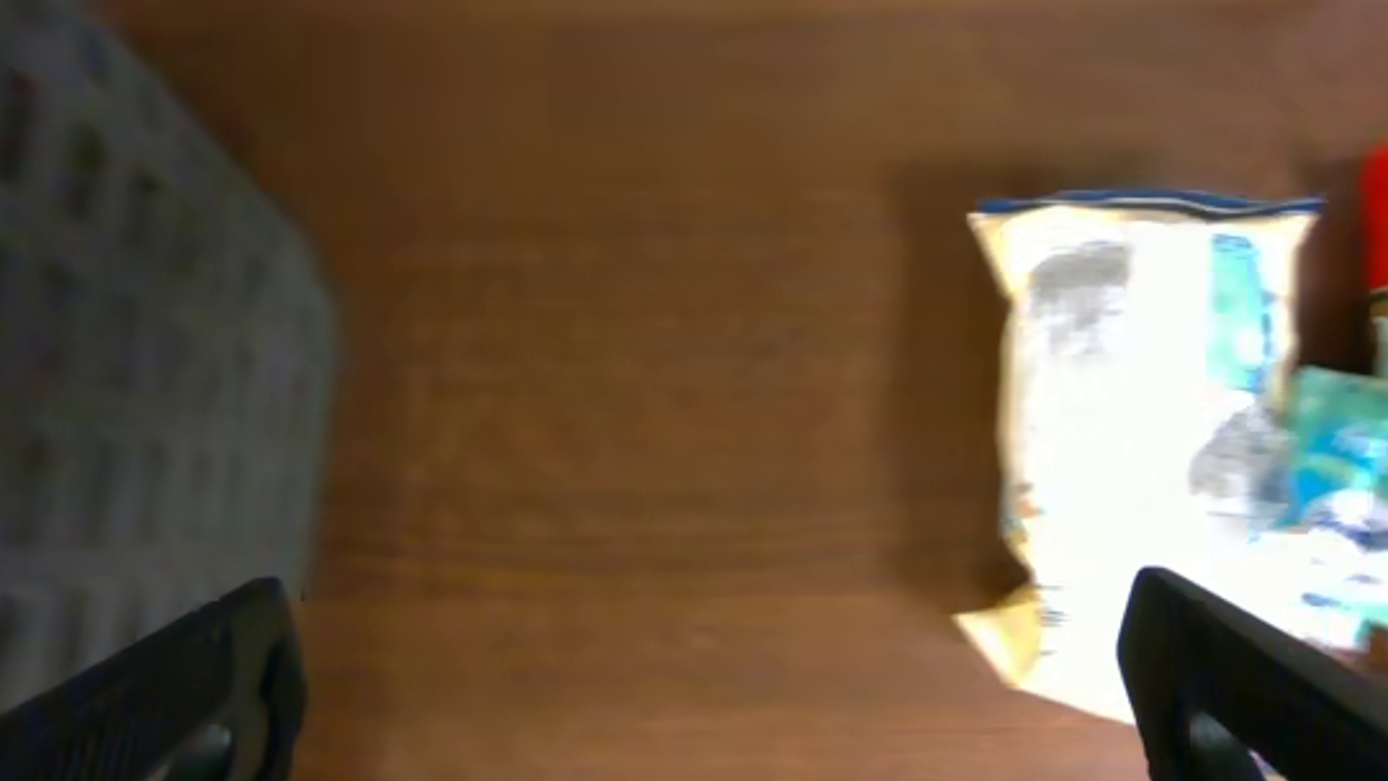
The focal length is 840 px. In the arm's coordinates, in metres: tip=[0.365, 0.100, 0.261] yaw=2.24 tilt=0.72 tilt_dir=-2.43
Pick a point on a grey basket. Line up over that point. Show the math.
Grey basket: pixel (114, 314)
Going straight down, the gripper lands at: (733, 566)
Error right in the picture: about -0.150 m
Error up in the picture: about 0.061 m
Picture right, in the arm's axes = (cos(yaw), sin(yaw)) = (cos(2.24), sin(2.24)) = (-0.620, 0.784)
Picture up, in the arm's axes = (-sin(yaw), cos(yaw)) = (-0.784, -0.620)
Move = error right * picture right + error up * picture up = -0.150 * (-0.620, 0.784) + 0.061 * (-0.784, -0.620) = (0.045, -0.155) m
Goal = tip + move = (0.365, 0.100) + (0.045, -0.155) = (0.410, -0.055) m
Length of the move = sqrt(0.045^2 + (-0.155)^2) = 0.161 m
Lined up to begin with (within 0.02 m)? 0.161 >= 0.02, so no
